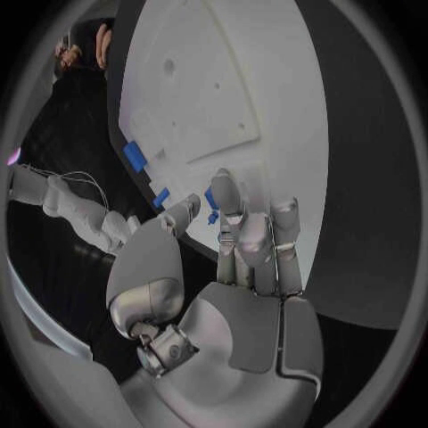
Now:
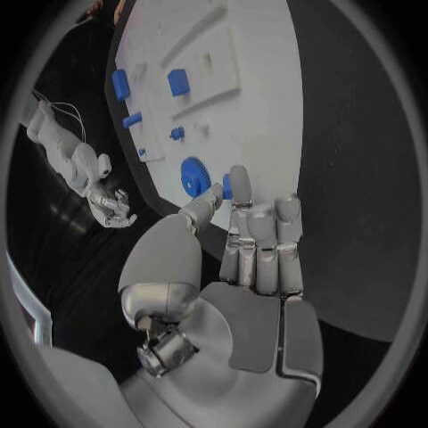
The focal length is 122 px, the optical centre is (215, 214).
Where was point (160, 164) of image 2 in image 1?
[193, 221]
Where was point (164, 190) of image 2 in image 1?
[197, 236]
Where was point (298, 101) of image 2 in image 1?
[319, 223]
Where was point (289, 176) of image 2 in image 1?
[308, 256]
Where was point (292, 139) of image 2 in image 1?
[312, 241]
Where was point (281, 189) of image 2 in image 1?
[302, 261]
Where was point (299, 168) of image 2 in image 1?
[315, 253]
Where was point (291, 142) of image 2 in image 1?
[310, 242]
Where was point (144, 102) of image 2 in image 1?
[169, 180]
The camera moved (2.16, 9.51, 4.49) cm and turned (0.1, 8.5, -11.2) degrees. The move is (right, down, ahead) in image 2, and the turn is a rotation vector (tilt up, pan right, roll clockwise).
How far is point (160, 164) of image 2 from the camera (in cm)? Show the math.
Match in image 1: (193, 221)
Lens distortion: too large to triangulate
Depth by eye: about 26.6 cm
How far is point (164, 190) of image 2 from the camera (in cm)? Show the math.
Match in image 1: (197, 236)
Lens distortion: too large to triangulate
Depth by eye: about 33.5 cm
